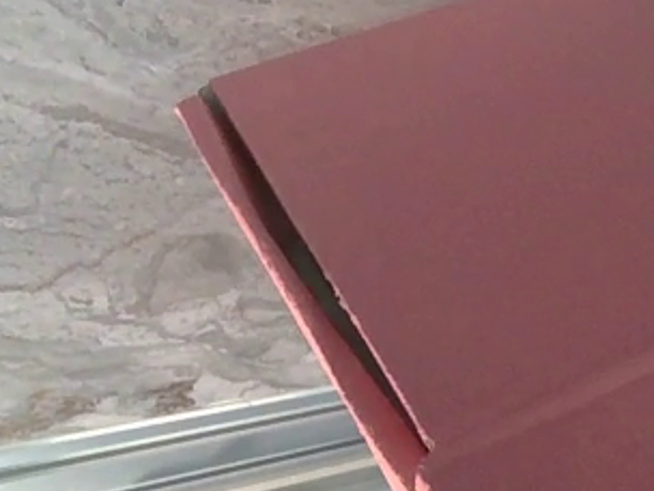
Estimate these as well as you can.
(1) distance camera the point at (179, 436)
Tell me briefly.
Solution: The distance between the lens and the point at (179, 436) is 0.329 m.
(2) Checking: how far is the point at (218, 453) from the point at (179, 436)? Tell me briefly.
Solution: A string stretched from the point at (218, 453) to the point at (179, 436) would measure 0.023 m.
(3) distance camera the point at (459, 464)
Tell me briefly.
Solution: The estimated depth of the point at (459, 464) from the camera is 0.090 m.
